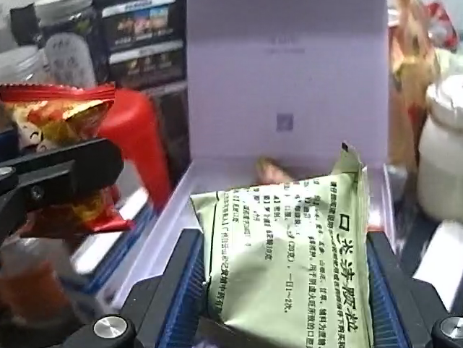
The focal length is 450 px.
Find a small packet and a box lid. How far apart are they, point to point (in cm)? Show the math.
Small packet: pixel (54, 117), depth ≈ 14.7 cm
Box lid: pixel (287, 52), depth ≈ 47.2 cm
Difference in the image plane ≈ 11.4 cm
Depth difference = 47.2 - 14.7 = 32.5 cm
Distance = √(difference in the image plane² + depth difference²) = √(11.4² + 32.5²) = 34.4 cm
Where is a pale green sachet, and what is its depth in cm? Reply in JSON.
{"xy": [287, 274], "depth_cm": 10.4}
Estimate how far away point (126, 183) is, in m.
0.407
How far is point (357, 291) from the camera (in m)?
0.100
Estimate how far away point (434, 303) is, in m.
0.087
